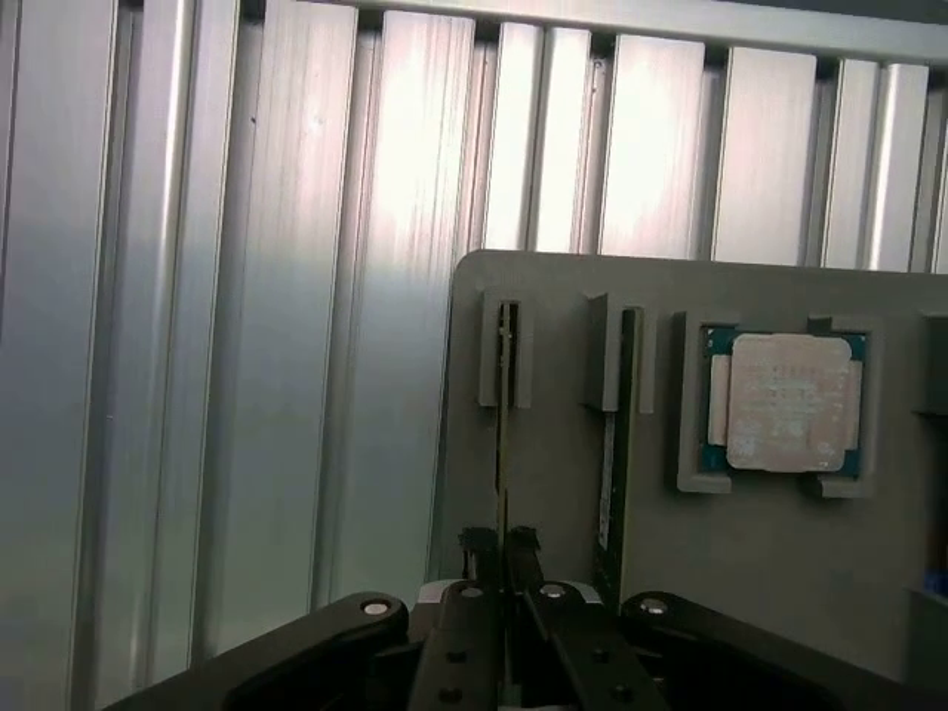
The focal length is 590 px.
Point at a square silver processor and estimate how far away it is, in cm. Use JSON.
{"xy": [785, 393], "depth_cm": 17.8}
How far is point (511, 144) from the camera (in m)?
0.197
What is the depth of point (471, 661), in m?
0.083
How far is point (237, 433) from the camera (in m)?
0.193
